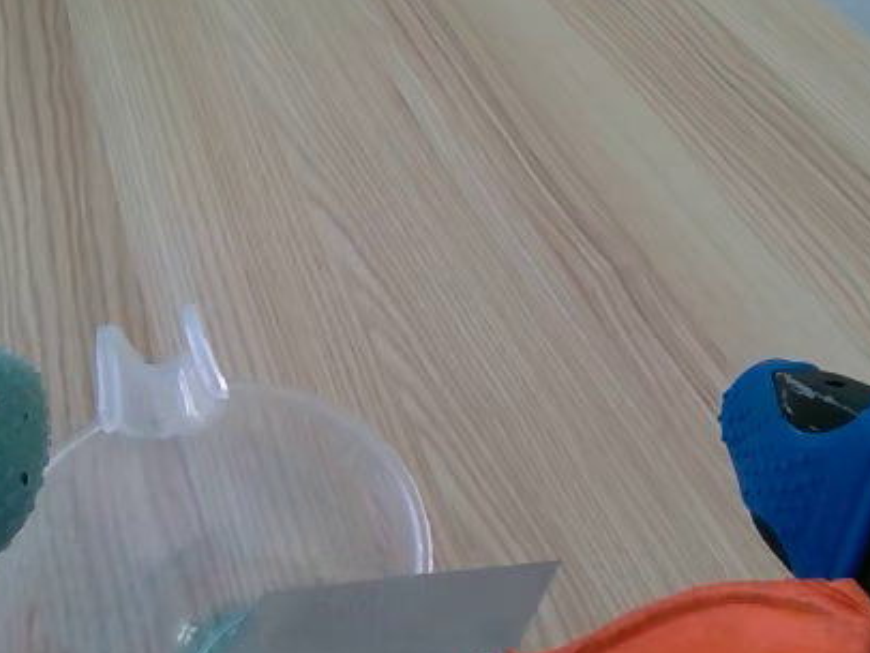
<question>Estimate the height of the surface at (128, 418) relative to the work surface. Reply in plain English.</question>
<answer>It's 3.3 inches up.</answer>
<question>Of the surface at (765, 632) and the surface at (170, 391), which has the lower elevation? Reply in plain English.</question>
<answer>The surface at (170, 391) is lower.</answer>
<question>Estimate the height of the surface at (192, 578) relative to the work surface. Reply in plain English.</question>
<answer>It's 0.0 inches up.</answer>
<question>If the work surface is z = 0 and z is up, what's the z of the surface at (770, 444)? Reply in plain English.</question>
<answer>It's 6.4 inches up.</answer>
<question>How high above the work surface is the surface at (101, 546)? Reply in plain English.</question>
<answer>It's 2.3 inches up.</answer>
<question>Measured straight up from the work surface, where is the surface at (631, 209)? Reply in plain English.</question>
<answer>Its height is 0.0 inches.</answer>
